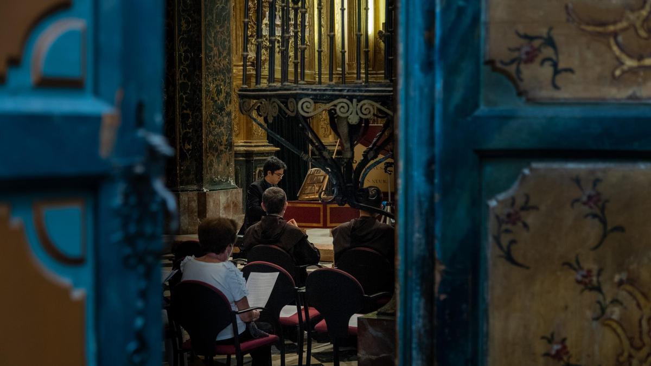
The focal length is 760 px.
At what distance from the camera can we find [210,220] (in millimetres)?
3955

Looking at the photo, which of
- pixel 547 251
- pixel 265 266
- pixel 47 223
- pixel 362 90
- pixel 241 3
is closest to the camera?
pixel 47 223

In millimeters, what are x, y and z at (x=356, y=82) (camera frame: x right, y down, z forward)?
(116, -382, 2881)

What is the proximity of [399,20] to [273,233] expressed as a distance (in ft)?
11.4

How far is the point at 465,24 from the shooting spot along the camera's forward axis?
1575 millimetres

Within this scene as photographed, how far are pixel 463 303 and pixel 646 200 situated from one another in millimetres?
438

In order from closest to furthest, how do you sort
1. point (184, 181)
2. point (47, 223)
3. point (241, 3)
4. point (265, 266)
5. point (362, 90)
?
1. point (47, 223)
2. point (362, 90)
3. point (265, 266)
4. point (184, 181)
5. point (241, 3)

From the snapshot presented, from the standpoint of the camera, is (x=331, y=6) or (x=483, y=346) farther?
(x=331, y=6)

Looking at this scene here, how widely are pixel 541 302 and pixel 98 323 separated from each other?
2.98 ft

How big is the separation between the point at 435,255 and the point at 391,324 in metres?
0.74

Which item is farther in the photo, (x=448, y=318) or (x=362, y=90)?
(x=362, y=90)

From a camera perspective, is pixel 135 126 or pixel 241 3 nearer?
pixel 135 126

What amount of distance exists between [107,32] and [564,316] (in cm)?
107

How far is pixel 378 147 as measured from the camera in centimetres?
262

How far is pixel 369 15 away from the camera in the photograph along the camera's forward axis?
13242 millimetres

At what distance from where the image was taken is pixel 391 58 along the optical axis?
2682 millimetres

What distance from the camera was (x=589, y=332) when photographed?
63.1 inches

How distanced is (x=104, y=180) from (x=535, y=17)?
36.9 inches

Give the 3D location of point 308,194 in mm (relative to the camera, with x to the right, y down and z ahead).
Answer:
(-201, 141, 8953)

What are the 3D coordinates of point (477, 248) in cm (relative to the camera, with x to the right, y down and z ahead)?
(32, 14, 160)

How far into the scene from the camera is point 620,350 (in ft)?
5.24

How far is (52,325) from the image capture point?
1.16 m

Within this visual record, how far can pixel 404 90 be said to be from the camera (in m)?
1.65
